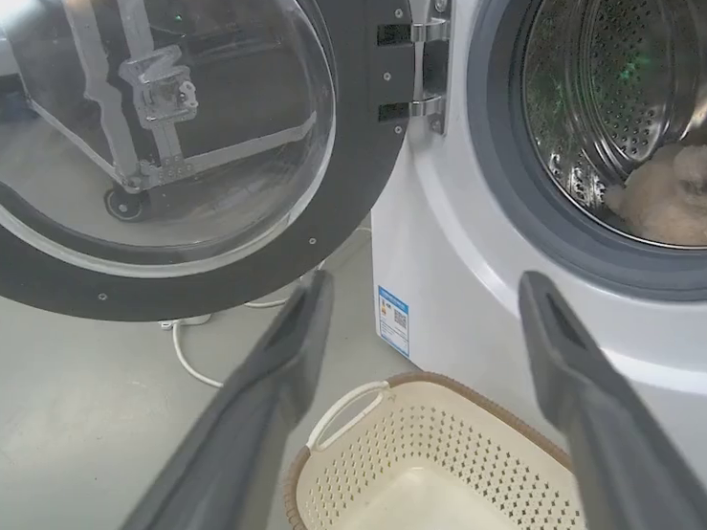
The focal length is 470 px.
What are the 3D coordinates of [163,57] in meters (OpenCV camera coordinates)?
(-0.134, -0.147, 0.344)

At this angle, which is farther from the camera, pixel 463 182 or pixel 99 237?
pixel 463 182

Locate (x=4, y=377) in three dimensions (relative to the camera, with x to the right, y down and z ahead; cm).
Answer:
(-57.2, 18.5, 82.7)

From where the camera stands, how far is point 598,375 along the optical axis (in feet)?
0.24

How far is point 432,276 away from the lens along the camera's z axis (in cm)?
60.5

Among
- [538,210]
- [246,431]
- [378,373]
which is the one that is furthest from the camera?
[378,373]

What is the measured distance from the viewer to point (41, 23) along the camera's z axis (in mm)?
330

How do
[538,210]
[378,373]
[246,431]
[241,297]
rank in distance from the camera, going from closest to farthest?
[246,431], [538,210], [241,297], [378,373]

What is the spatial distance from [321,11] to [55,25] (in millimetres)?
194

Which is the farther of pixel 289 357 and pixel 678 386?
pixel 678 386

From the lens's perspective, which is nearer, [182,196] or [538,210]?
[182,196]

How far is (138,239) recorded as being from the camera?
39.4 centimetres

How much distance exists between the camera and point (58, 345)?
0.88 metres

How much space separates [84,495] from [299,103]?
0.59 metres

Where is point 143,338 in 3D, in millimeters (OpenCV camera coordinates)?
(-373, 131, 884)

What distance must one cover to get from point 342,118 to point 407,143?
122mm

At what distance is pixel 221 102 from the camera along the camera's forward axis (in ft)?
1.19

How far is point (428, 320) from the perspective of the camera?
651 mm

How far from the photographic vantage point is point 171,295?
0.50 metres

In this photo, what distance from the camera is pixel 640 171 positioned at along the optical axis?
1.934ft

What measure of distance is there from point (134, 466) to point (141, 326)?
0.973 ft

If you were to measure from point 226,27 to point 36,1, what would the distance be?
0.12 m

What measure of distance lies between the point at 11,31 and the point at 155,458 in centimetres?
55.4
